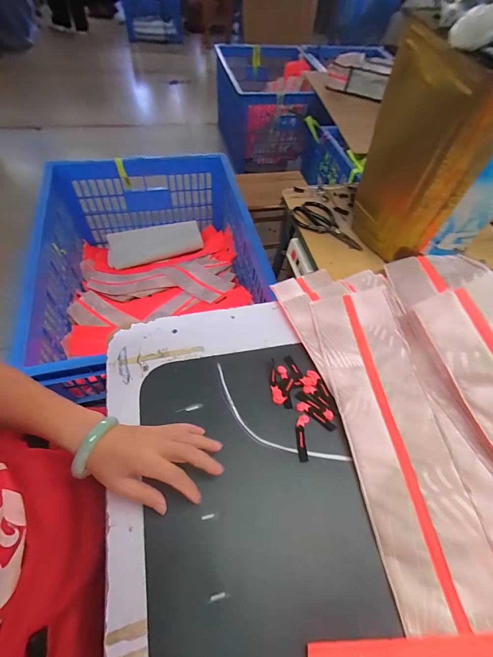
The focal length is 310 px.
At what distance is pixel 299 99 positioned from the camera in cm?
157.1

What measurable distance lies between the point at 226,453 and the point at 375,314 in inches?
12.60

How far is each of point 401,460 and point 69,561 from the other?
0.417 m

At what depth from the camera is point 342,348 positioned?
1.647ft

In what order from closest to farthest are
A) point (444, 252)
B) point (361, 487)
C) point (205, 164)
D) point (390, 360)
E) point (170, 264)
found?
point (361, 487)
point (390, 360)
point (444, 252)
point (205, 164)
point (170, 264)

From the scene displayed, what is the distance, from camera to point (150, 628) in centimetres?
32.6

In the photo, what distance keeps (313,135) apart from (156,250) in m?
1.080

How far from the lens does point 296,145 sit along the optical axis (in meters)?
1.737

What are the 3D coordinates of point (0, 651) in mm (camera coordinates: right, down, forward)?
(-226, 298, 287)

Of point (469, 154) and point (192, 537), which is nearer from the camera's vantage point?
point (192, 537)

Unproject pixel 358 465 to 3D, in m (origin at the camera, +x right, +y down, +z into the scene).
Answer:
(0.155, 0.189, 0.433)

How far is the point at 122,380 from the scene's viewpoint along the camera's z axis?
47.5 centimetres

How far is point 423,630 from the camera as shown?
1.093ft

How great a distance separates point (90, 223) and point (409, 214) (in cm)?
111.9

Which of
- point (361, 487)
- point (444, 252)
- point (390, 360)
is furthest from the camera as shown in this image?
point (444, 252)

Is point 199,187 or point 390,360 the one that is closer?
point 390,360

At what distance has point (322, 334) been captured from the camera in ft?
1.688

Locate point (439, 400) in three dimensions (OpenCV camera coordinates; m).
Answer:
(0.277, 0.104, 0.448)

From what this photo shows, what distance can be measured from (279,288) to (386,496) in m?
0.363

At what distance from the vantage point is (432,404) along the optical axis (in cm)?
44.1

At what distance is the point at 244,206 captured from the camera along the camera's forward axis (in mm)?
1035

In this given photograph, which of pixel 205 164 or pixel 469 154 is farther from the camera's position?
pixel 205 164

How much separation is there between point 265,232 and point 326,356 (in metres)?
1.316
